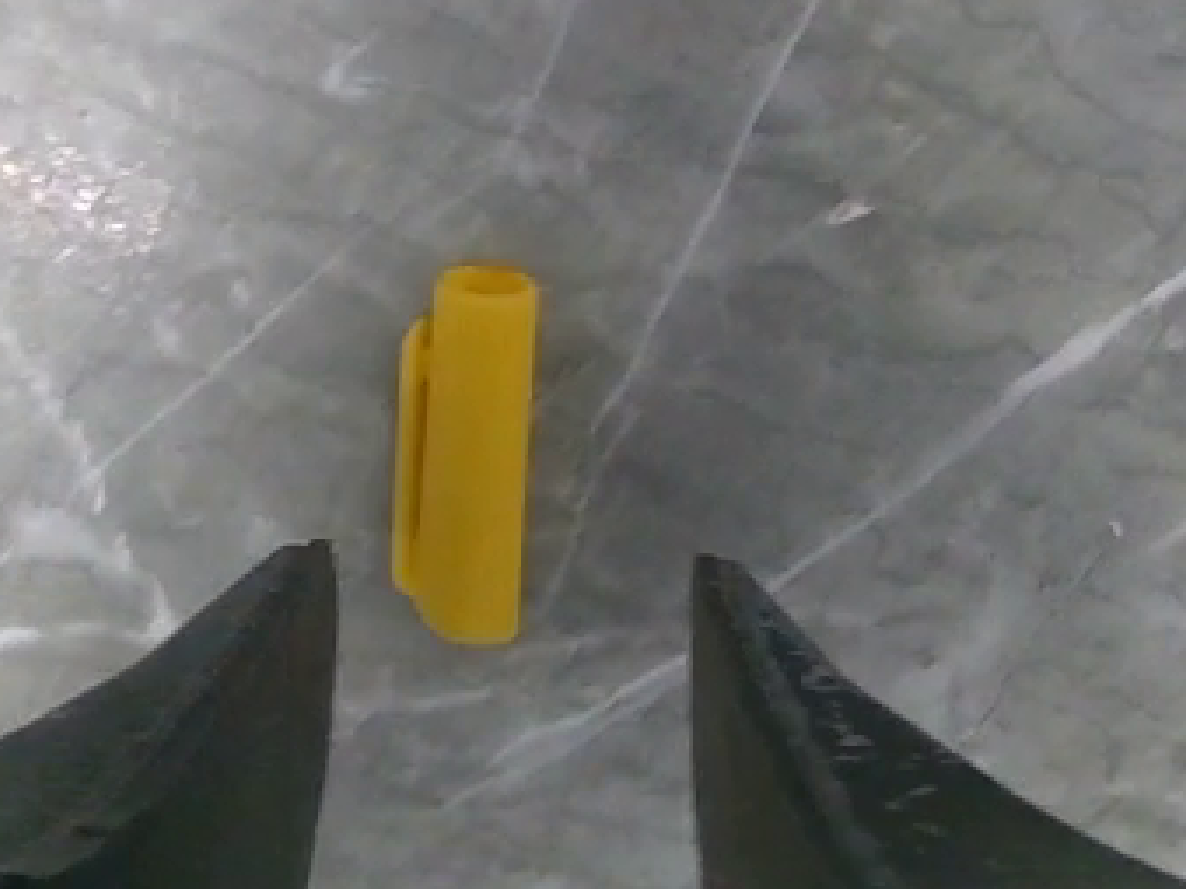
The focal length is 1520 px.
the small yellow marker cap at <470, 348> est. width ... 1.5 cm.
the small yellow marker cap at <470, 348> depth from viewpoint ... 16.1 cm.
